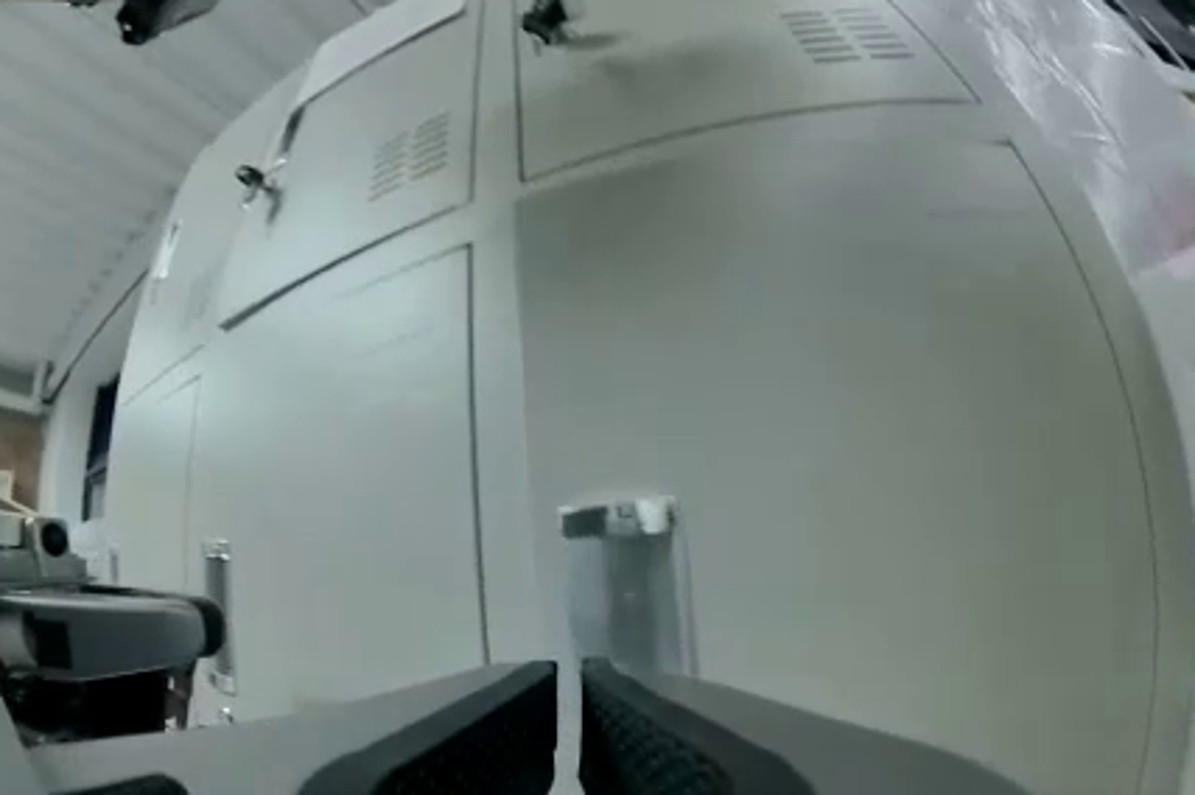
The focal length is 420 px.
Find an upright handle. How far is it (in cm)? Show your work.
Position in the image: (619, 575)
Opposite edges: (569, 594), (686, 581)
Size in the image = √((686 - 569)² + (594 - 581)²) = 118 px
Actual size ≈ 4.4 cm
Distance from the camera = focal length · actual size / size in the image = 420 · 4.4 / 118 = 15.7 cm
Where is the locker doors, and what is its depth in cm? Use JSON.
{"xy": [793, 379], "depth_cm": 14.5}
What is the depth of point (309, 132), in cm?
30.0
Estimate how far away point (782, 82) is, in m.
0.16
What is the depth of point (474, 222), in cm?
20.8
